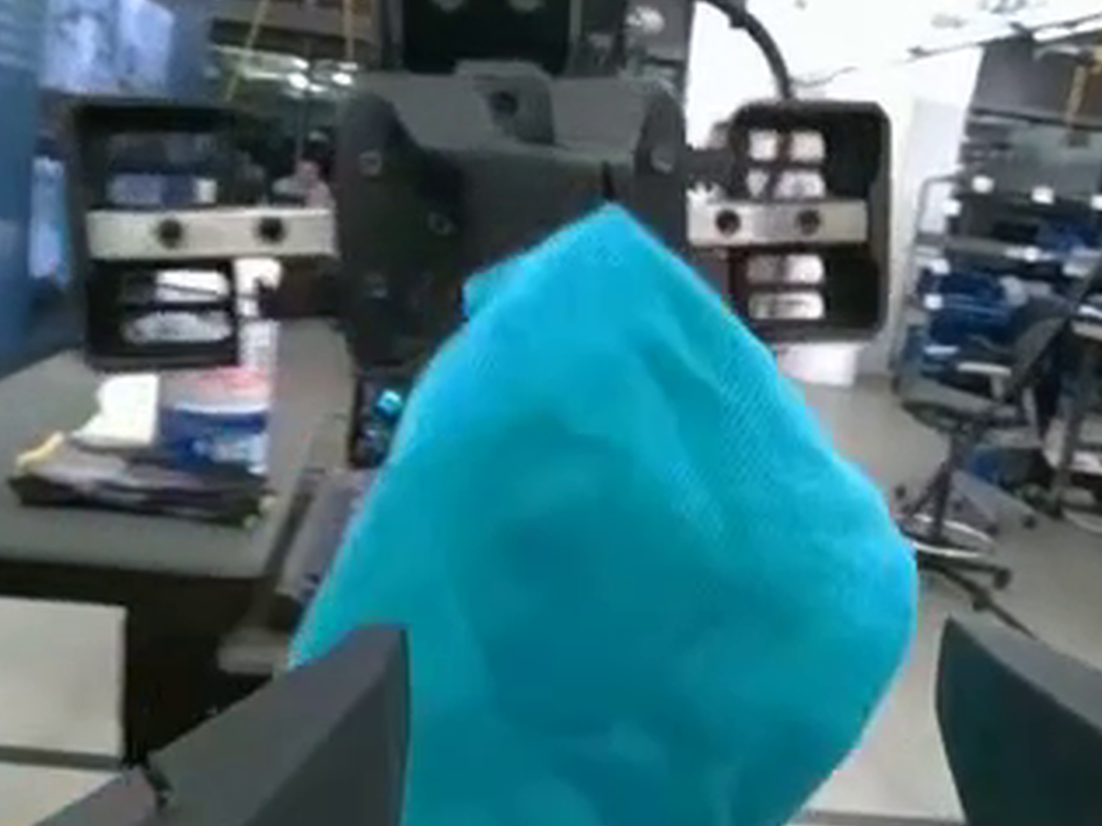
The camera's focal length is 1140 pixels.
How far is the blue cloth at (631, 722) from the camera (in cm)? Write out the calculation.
Physical span ≈ 6.9 cm
Opposite edges: (337, 564), (793, 810)
Span in the image = √((793 − 337)² + (810 − 564)²) = 518 px
Distance from the camera = focal length × physical span ÷ span in the image = 1140 × 6.9 ÷ 518 = 15.2 cm
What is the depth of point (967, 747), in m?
0.099
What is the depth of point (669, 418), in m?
0.150
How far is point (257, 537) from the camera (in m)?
0.950
